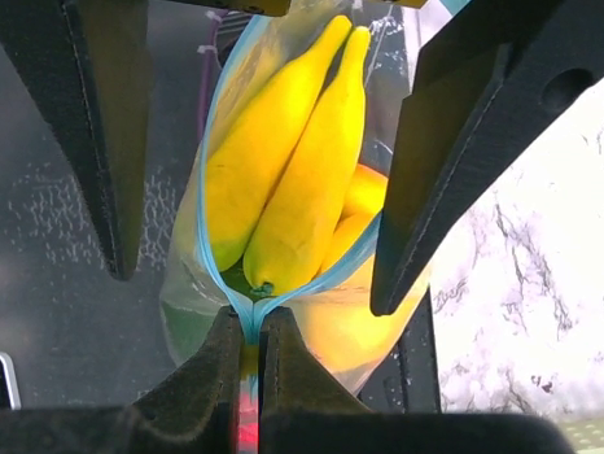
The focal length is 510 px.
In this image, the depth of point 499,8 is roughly 0.098m.
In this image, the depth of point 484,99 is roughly 0.096m.
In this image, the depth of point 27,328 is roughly 0.548m.
